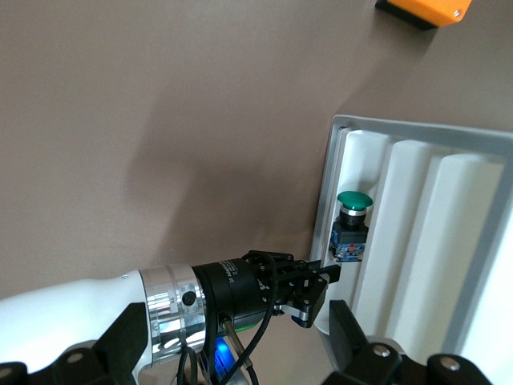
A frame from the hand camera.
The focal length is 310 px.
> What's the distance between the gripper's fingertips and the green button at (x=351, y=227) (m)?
Estimated at 0.208 m.
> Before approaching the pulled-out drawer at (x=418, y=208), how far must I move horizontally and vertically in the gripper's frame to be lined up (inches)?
It's 5.3 in right and 1.5 in up in the gripper's frame.
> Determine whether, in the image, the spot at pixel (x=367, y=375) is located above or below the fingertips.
The spot at pixel (x=367, y=375) appears below the fingertips in the image.
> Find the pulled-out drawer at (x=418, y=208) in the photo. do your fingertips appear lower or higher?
The fingertips are lower in the photo.
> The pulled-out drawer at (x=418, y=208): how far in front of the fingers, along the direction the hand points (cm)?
That'd be 8.0 cm.
